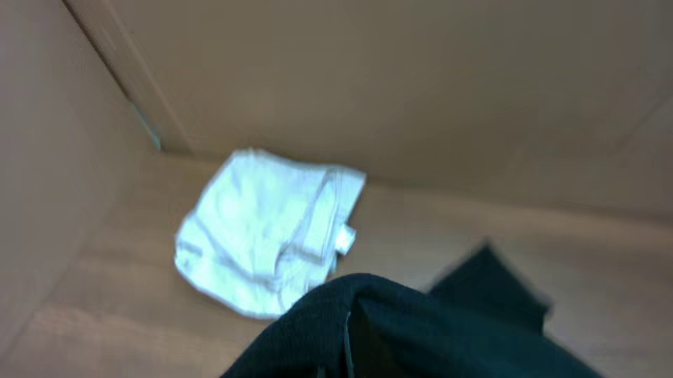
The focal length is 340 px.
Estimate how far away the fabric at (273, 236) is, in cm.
58.9
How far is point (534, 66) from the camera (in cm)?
44.8
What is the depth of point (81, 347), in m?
0.56
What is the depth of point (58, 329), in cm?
57.3
